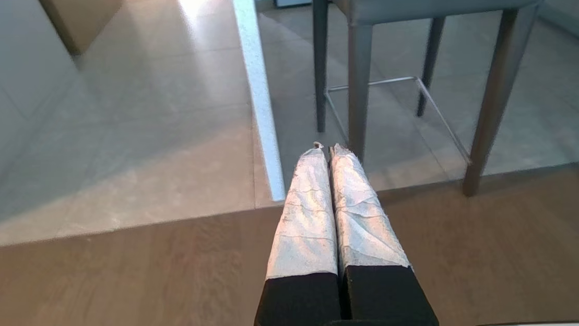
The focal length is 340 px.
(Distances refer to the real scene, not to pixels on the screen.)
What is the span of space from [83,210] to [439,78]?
5.016 ft

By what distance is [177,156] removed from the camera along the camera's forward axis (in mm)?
1301

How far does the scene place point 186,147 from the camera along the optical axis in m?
1.336

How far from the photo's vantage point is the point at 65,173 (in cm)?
128.5

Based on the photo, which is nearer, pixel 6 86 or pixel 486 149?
pixel 486 149

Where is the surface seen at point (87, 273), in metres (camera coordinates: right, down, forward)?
(-0.564, 0.310, 0.950)

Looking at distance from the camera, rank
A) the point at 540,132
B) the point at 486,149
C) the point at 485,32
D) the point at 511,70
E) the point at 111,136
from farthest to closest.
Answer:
the point at 485,32 > the point at 111,136 > the point at 540,132 > the point at 486,149 > the point at 511,70

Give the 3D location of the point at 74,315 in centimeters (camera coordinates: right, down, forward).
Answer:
(-54.8, 39.1, 85.9)

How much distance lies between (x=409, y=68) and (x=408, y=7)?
1.062 metres

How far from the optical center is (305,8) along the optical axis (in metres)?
2.359

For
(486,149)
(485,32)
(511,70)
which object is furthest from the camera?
(485,32)

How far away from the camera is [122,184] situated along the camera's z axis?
1213 mm

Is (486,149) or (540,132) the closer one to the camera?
(486,149)

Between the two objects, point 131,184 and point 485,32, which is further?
point 485,32

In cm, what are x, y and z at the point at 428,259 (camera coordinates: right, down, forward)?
(37.1, 25.5, 87.9)

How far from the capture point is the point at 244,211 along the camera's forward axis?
1.061 metres

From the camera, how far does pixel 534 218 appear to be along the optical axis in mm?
938

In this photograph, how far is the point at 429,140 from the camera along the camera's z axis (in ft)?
4.024

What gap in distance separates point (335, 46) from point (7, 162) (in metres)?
1.607

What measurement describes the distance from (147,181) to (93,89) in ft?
2.898

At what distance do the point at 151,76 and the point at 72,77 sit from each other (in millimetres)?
449

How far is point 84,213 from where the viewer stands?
3.688ft

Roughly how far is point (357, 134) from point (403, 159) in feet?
1.392
